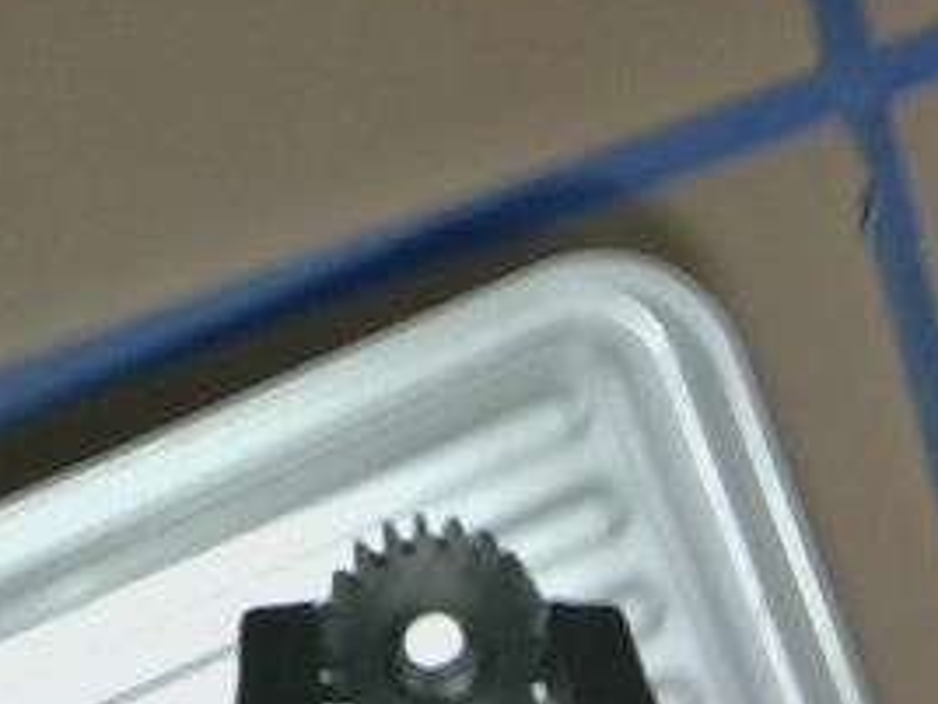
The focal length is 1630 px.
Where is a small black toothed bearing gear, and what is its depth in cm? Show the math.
Position in the image: (432, 628)
Edge pixels: (323, 646), (540, 646)
Span in the image = 540 - 323 = 217 px
True span ~ 2.0 cm
Distance from the camera = focal length * true span / span in the image = 1630 * 2.0 / 217 = 15.0 cm
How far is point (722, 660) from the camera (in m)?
0.305
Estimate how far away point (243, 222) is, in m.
0.289
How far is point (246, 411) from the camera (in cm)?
28.6
